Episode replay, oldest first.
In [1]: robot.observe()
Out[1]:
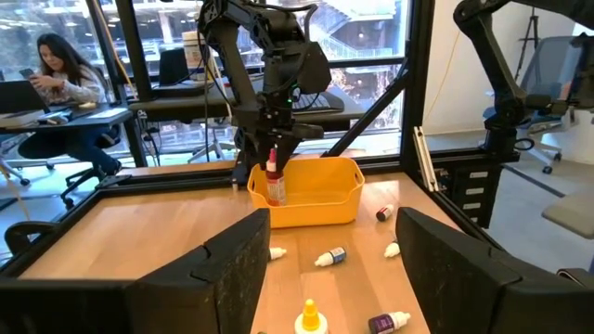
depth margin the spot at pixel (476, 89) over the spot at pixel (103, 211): 239.7 cm
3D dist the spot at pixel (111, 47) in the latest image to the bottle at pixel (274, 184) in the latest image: 310.3 cm
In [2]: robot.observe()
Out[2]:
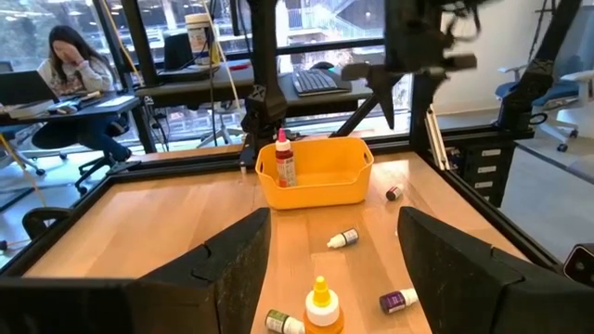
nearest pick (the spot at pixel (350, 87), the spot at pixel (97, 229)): The spot at pixel (97, 229)
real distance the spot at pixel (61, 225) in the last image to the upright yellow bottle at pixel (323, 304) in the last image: 52.4 cm
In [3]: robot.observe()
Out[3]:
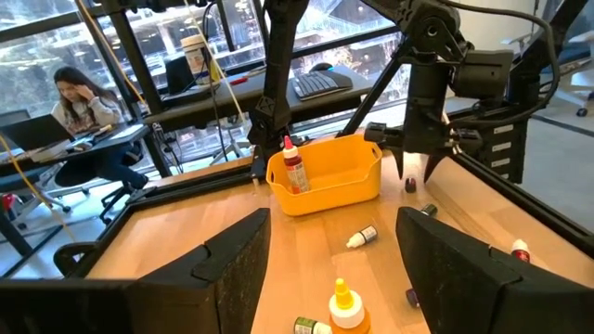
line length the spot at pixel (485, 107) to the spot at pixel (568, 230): 43.2 cm
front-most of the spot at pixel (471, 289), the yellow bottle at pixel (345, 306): The spot at pixel (471, 289)
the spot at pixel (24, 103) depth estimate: 289.7 cm
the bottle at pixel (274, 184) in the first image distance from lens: 54.4 cm
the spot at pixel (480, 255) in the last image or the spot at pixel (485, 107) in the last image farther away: The spot at pixel (485, 107) in the last image
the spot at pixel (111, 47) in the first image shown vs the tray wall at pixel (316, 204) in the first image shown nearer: The tray wall at pixel (316, 204) in the first image shown
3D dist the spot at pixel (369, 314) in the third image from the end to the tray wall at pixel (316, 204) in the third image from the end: 19.0 cm
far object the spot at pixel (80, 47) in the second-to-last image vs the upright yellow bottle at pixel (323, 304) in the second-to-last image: The spot at pixel (80, 47) in the second-to-last image
